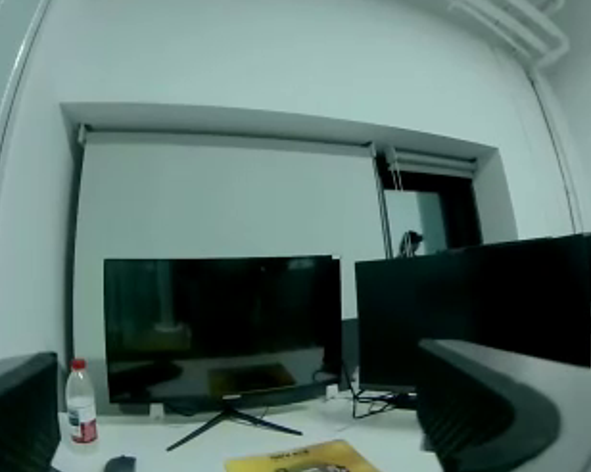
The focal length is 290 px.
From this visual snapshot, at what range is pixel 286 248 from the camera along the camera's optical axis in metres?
1.113

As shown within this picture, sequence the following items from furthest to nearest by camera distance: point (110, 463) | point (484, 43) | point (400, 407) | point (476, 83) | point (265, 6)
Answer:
1. point (484, 43)
2. point (476, 83)
3. point (265, 6)
4. point (400, 407)
5. point (110, 463)

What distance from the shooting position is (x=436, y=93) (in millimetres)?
1419

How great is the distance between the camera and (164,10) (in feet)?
3.051

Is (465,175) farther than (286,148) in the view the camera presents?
Yes

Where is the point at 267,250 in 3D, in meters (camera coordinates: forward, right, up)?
(1.083, -0.102, -0.055)

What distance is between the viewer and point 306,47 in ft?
3.766

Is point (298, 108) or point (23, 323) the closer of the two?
point (23, 323)

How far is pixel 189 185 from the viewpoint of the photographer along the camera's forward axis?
1.002 meters

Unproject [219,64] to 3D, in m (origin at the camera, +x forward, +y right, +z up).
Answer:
(0.972, -0.270, 0.661)

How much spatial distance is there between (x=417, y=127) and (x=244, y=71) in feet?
2.691

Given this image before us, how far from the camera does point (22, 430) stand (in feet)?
0.192

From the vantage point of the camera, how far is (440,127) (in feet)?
4.461

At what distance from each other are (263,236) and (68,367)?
89.2 centimetres

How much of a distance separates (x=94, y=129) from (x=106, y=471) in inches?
42.99

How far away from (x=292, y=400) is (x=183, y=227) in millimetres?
682

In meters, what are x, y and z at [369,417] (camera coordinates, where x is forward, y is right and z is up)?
(0.746, 0.217, -0.497)

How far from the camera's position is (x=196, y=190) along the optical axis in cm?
101.0

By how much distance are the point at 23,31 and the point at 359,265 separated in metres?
1.118

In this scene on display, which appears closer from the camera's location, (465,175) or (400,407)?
(400,407)

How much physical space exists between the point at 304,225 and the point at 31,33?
1136 millimetres

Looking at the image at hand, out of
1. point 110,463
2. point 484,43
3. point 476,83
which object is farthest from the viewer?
point 484,43

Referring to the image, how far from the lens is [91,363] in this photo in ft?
2.541
